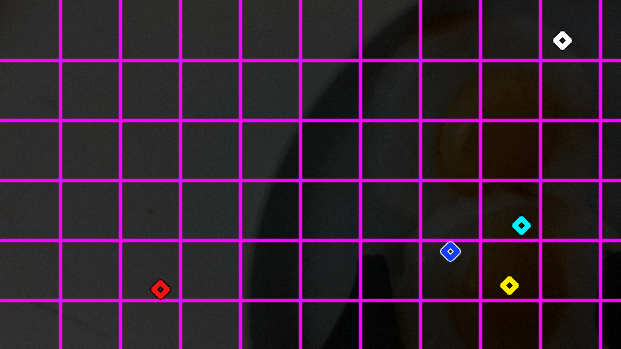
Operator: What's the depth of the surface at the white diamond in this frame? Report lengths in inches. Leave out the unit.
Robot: 5
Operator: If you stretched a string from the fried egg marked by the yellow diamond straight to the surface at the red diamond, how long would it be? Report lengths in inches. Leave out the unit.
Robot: 4
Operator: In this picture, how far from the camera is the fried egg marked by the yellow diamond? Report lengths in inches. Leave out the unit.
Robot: 5
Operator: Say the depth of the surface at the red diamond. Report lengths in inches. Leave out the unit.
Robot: 5
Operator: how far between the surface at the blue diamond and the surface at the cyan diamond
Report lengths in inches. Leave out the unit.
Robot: 1
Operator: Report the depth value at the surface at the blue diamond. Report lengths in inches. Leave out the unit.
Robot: 5
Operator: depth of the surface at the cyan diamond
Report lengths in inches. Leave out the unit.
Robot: 5
